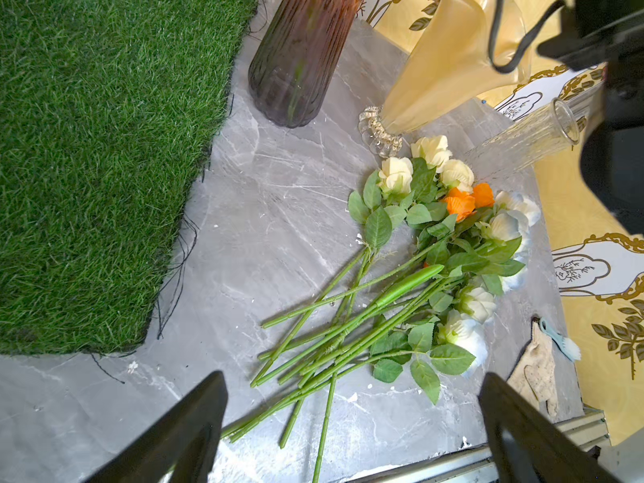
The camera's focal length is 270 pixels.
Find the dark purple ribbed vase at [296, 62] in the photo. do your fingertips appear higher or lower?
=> lower
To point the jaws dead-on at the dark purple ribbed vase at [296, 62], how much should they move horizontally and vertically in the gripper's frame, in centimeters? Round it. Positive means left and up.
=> [+6, +11]
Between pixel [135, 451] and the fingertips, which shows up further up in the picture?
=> the fingertips
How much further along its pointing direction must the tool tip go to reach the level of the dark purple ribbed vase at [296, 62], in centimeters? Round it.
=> 29
